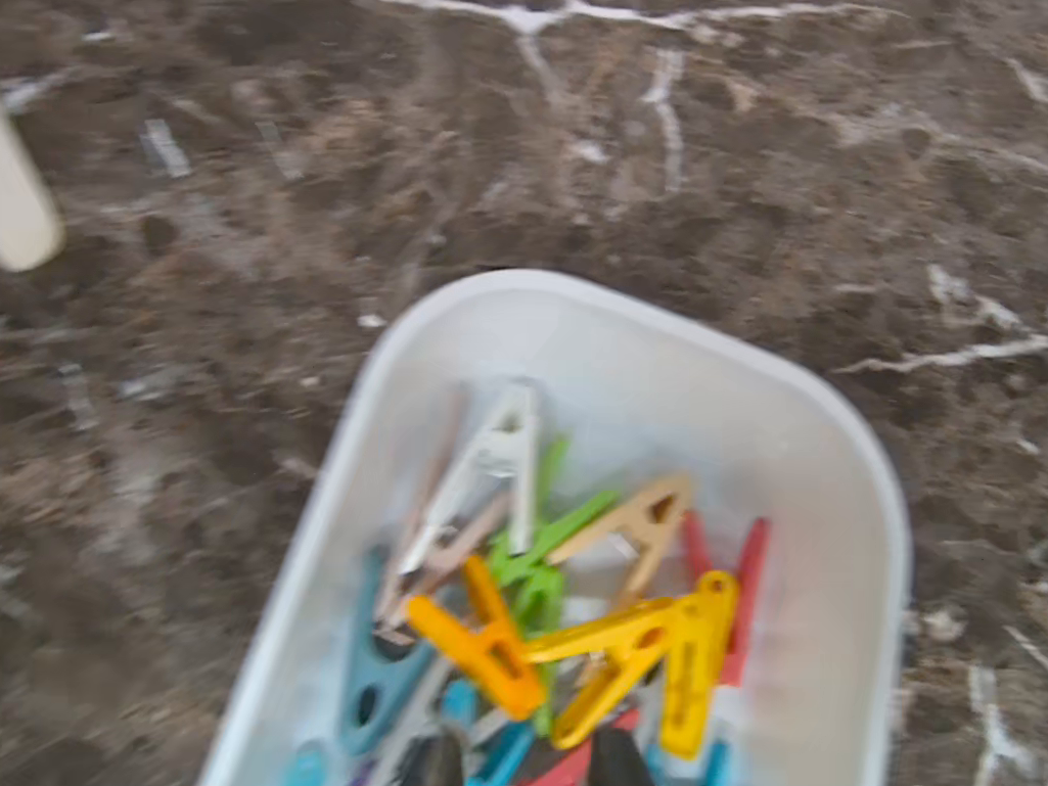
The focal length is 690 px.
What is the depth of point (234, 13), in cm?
29.1
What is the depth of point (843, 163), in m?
0.32
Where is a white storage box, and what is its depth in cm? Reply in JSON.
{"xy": [658, 395], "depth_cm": 23.9}
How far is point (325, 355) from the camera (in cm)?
25.9
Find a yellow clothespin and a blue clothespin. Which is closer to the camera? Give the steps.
Yellow clothespin: pixel (651, 509), depth: about 25.0 cm
Blue clothespin: pixel (378, 684), depth: about 21.9 cm
Depths: 21.9 < 25.0
Closer to the camera: blue clothespin
